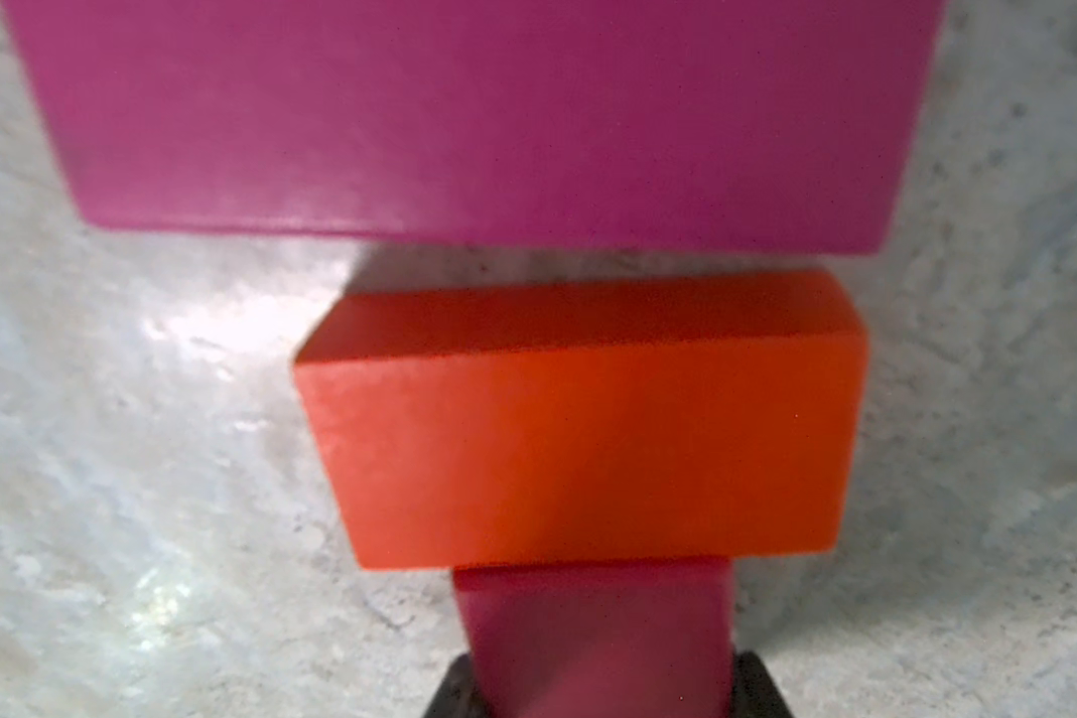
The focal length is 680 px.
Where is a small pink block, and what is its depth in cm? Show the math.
Location: (593, 637)
Opposite edges: (474, 665), (733, 654)
Apparent span = √((733 − 474)² + (665 − 654)²) = 259 px
Physical span ≈ 3.1 cm
Depth = focal length × physical span / apparent span = 680 × 3.1 / 259 = 8.1 cm
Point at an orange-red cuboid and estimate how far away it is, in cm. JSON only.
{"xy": [586, 437], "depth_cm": 6.7}
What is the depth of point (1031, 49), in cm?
6.2
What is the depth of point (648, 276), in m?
0.069
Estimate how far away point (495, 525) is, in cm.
7.1
